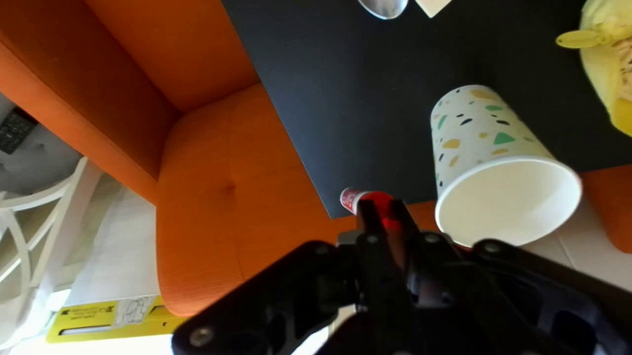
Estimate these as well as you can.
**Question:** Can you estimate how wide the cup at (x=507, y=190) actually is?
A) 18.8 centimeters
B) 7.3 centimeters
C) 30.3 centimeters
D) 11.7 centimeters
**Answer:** D

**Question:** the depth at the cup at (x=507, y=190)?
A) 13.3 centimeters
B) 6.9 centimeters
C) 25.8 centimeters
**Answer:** C

